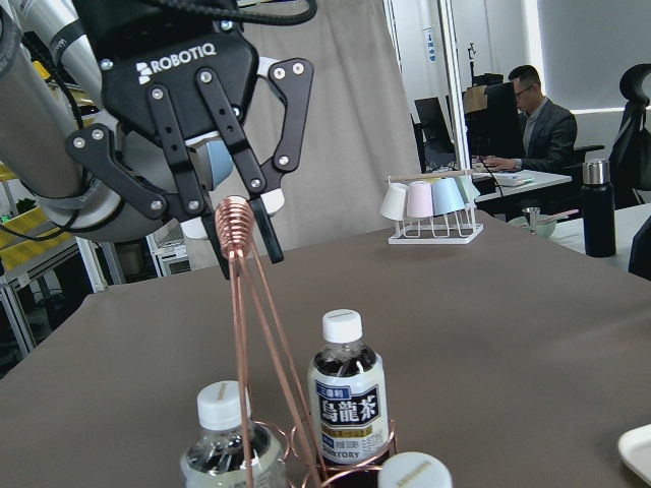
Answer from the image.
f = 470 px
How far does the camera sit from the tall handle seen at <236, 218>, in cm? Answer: 23.8 centimetres
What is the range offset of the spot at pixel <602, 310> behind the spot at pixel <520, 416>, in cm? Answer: 19.1 centimetres
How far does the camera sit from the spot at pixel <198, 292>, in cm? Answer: 122.2 centimetres
